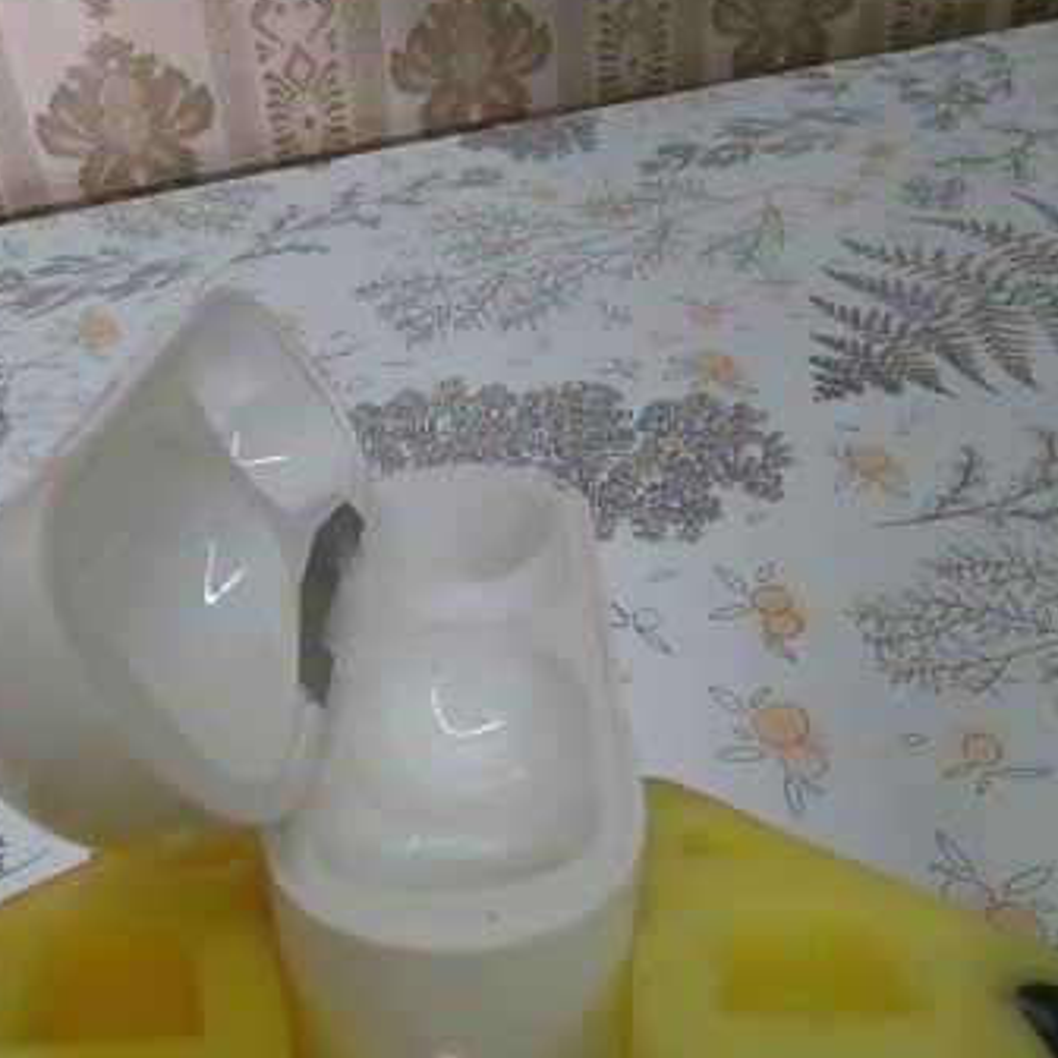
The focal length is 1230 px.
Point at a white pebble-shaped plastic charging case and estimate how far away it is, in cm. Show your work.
Position in the image: (184, 659)
Opposite edges: (84, 424), (621, 999)
Size in pixels = √((621 − 84)² + (999 − 424)²) = 787 px
Physical size ≈ 4.3 cm
Distance from the camera = focal length × physical size / size in pixels = 1230 × 4.3 / 787 = 6.7 cm
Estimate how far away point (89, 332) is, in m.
0.415
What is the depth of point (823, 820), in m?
0.260
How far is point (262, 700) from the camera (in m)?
0.068
